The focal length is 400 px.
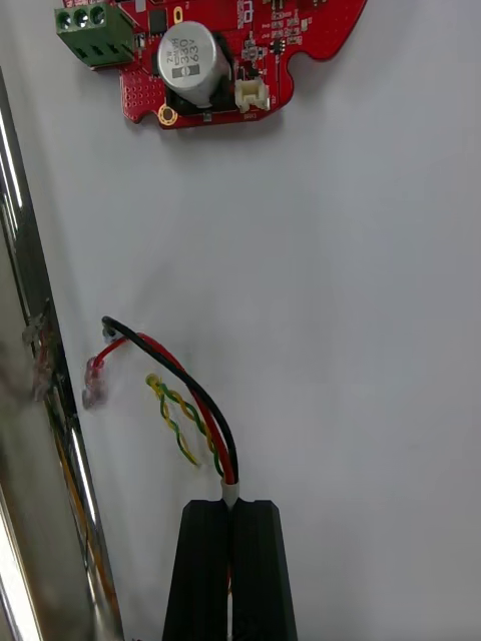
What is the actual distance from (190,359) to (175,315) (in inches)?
0.62

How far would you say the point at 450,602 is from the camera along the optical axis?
0.149 m

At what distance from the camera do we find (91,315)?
13.7 centimetres

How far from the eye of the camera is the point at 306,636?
158mm

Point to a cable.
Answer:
(200, 401)

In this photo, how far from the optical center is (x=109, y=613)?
160mm

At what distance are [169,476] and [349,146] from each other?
0.128 metres

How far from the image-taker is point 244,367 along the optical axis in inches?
5.34

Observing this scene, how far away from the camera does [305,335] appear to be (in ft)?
0.431

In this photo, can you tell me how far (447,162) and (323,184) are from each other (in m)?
0.037

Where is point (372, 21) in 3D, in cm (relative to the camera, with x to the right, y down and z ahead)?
(4.0, -8.4, 11.0)

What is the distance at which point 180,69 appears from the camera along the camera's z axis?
9.7 cm

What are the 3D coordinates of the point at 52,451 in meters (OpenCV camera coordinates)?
(-0.064, 0.047, 0.140)

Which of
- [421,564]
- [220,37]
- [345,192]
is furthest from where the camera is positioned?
[421,564]

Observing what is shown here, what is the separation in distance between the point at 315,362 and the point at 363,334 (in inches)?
0.72

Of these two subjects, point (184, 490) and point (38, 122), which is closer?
point (38, 122)

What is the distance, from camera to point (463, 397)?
131 mm

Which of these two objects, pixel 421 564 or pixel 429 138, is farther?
pixel 421 564
